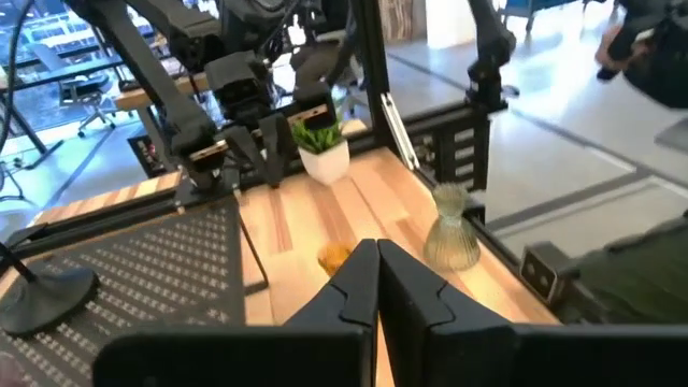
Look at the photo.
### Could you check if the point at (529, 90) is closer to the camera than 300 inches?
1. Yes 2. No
1

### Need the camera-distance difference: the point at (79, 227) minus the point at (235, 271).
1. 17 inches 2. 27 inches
1

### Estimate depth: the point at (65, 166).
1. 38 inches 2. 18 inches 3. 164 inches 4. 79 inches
3

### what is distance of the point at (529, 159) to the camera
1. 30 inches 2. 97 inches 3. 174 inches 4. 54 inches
2

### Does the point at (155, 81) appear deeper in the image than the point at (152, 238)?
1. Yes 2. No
1

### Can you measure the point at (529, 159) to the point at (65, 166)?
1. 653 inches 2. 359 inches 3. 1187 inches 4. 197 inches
4

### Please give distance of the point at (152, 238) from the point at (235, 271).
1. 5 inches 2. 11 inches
1

